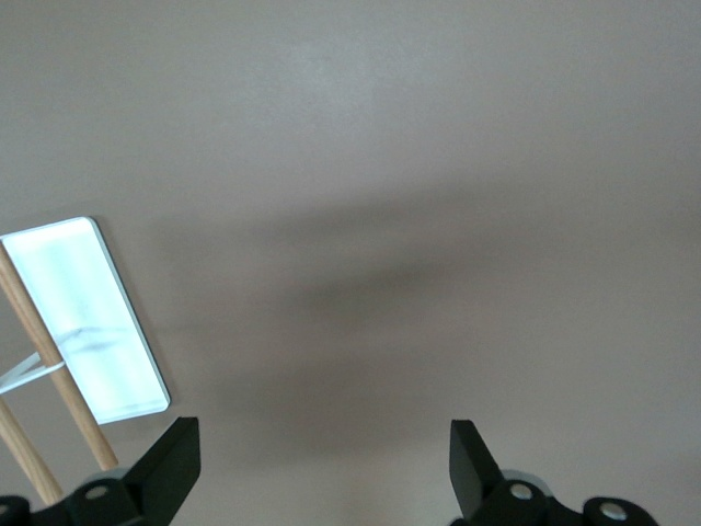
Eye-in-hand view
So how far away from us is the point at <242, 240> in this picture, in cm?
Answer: 45.0cm
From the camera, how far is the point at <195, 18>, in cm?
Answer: 38.5cm
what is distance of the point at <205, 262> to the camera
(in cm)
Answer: 45.7cm
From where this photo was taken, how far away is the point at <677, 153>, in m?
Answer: 0.423m
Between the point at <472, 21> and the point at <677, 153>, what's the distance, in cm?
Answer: 24.6cm
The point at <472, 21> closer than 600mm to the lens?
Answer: Yes
